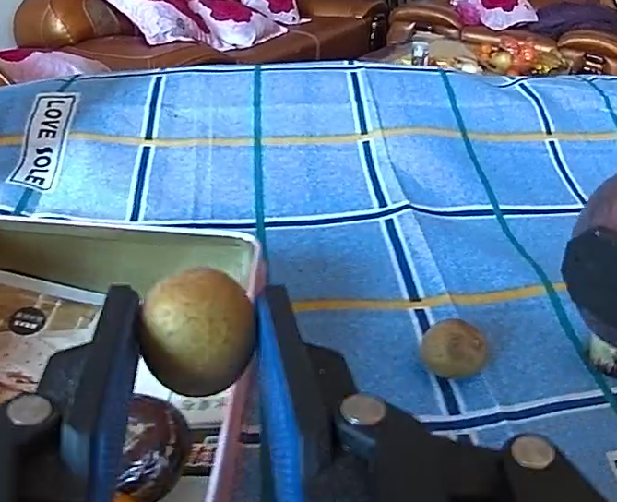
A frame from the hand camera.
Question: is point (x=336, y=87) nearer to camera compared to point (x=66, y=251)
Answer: no

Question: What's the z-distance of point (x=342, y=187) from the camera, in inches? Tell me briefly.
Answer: 14.6in.

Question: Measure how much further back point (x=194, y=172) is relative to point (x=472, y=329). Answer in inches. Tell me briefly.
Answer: About 5.3in.

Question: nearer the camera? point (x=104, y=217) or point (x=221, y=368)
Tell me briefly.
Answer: Looks like point (x=221, y=368).

